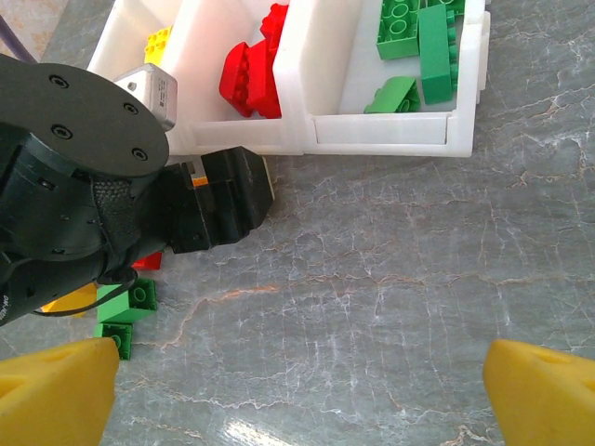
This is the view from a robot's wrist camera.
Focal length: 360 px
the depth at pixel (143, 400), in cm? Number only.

30.9

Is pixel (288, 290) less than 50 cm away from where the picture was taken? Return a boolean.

true

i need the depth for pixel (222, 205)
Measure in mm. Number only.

249

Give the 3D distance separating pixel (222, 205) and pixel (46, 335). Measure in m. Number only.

0.293

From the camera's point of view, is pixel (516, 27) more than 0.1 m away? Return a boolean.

true

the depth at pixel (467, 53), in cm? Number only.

19.8

